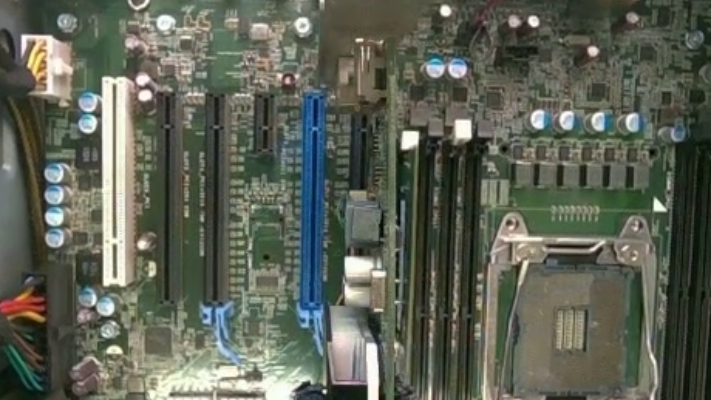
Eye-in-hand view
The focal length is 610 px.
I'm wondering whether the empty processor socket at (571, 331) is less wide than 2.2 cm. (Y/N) N
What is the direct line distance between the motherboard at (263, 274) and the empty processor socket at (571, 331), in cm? About 13.8 cm
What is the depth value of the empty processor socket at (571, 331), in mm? About 269 mm
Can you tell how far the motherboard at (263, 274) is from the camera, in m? About 0.265 m
